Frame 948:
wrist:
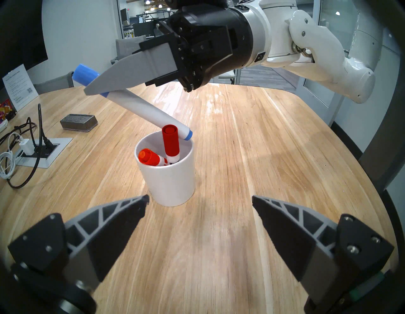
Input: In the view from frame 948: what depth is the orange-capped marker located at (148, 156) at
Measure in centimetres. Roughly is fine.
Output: 19cm.
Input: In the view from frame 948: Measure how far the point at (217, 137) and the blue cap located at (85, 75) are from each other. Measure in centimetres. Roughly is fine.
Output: 31cm.
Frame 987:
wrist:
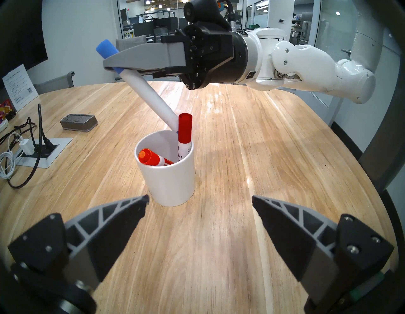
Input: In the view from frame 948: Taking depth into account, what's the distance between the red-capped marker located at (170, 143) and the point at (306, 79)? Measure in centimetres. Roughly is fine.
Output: 287cm.
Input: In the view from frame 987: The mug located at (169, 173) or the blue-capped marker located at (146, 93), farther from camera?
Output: The mug.
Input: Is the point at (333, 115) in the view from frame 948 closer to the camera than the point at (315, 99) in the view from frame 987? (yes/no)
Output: Yes.
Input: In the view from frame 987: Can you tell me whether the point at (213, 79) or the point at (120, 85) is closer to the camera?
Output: The point at (213, 79).
